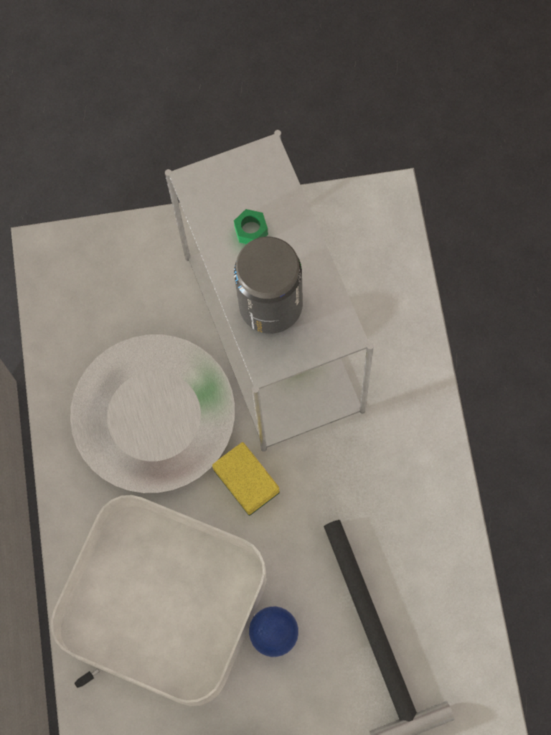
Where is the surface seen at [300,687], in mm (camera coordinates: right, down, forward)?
(34, 430, 1814)

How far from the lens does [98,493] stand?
190.5 cm

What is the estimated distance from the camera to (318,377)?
1943 mm

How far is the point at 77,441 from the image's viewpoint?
6.259ft

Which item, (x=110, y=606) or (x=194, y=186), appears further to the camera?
(x=110, y=606)

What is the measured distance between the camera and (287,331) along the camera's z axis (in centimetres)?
166.9

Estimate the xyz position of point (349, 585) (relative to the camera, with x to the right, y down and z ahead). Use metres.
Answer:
(0.101, 0.296, 1.834)

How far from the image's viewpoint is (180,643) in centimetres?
183.4

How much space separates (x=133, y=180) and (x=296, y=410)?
109.7cm

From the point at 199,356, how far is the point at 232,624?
1.263 ft

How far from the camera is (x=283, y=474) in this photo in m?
1.906

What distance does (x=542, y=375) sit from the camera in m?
2.708

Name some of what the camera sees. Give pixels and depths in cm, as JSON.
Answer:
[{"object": "sponge", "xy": [246, 479], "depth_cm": 187.4}, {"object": "bin", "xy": [160, 600], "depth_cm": 185.3}]

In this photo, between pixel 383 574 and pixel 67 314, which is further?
pixel 67 314

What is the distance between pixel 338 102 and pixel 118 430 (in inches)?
48.80

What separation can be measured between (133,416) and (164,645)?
0.328 metres

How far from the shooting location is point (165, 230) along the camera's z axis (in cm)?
202.8

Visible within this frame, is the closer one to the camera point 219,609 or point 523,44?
point 219,609
